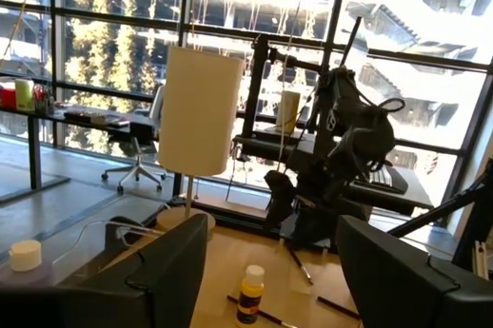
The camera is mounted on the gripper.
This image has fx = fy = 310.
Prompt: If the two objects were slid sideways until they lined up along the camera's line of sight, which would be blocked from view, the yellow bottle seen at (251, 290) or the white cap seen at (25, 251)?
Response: the yellow bottle

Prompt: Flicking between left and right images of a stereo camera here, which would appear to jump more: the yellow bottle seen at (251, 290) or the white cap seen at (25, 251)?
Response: the white cap

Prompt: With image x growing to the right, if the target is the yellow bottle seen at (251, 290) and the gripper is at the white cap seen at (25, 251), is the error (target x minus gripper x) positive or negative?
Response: positive

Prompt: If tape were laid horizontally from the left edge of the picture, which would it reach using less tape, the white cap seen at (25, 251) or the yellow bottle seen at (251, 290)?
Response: the white cap

